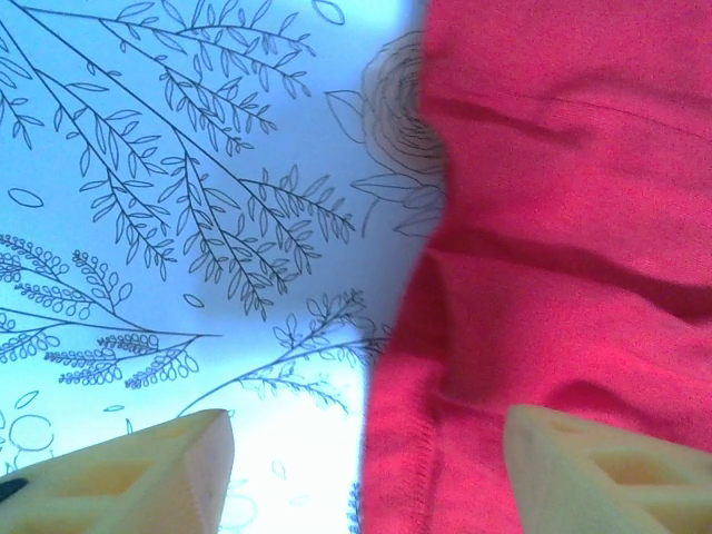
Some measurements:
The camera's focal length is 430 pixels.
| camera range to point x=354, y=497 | 130 mm |
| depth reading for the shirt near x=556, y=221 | 124 mm |
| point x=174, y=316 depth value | 116 mm |
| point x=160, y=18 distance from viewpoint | 107 mm |
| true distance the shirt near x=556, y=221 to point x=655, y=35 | 60 mm |
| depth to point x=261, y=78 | 112 mm |
